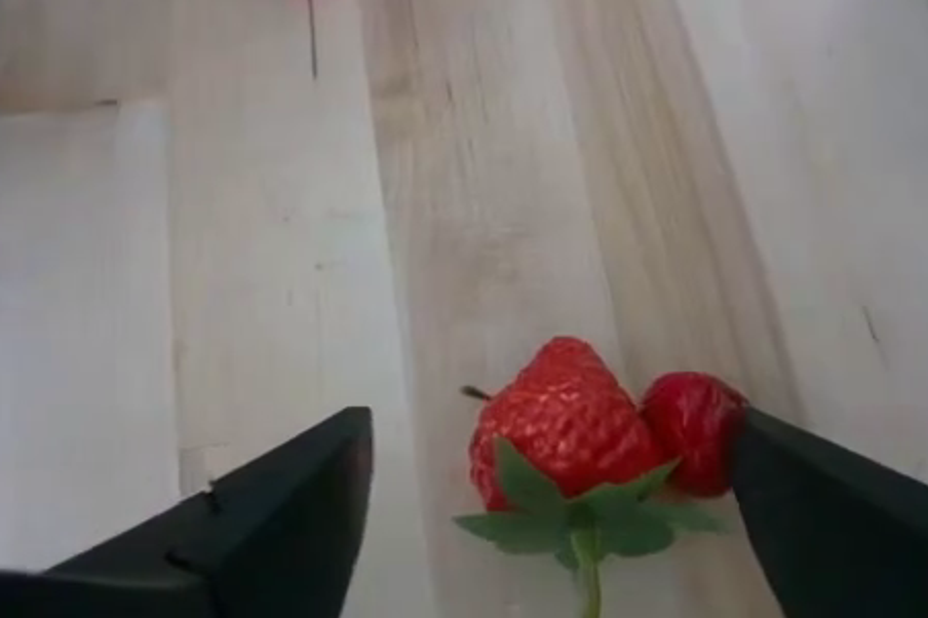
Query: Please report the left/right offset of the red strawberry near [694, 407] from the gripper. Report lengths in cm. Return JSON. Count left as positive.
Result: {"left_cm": -2.5}
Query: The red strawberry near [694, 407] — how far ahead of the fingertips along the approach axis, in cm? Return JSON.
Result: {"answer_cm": 0.6}
